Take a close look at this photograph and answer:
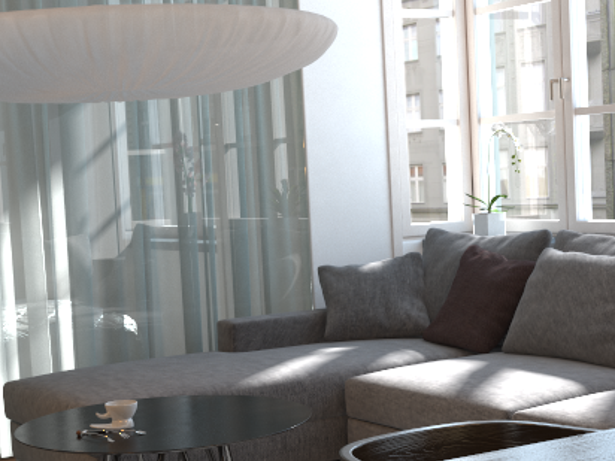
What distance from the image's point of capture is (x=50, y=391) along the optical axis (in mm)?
4818

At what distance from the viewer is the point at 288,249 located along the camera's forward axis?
19.9 feet

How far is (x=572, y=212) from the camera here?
19.6 ft

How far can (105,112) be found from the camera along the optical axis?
5.60 m

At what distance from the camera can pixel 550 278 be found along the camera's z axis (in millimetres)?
4918

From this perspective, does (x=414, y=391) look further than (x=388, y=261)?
No

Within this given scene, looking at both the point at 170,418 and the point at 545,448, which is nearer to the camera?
the point at 545,448

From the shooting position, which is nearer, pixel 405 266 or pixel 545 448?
pixel 545 448

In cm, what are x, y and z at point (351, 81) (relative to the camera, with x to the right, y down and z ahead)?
(21, -70, 622)

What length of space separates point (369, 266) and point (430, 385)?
1.37m

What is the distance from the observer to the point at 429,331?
5406mm

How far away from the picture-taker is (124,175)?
5.65 m

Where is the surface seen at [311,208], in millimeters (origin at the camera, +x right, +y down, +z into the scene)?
(17, -102, 6120)

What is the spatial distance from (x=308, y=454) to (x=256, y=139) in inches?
67.6

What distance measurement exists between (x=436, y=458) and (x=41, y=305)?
3305 millimetres

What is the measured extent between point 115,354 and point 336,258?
1.18 metres

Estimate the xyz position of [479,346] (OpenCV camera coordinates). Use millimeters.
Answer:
(667, 451, 5089)

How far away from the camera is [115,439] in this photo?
11.6 ft

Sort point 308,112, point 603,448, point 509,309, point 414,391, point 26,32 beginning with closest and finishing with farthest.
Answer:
point 603,448 < point 26,32 < point 414,391 < point 509,309 < point 308,112

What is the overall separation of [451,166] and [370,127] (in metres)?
37.8

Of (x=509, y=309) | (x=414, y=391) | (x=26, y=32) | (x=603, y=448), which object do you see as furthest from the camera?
(x=509, y=309)

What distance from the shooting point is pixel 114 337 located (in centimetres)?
563

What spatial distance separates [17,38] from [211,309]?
236 centimetres
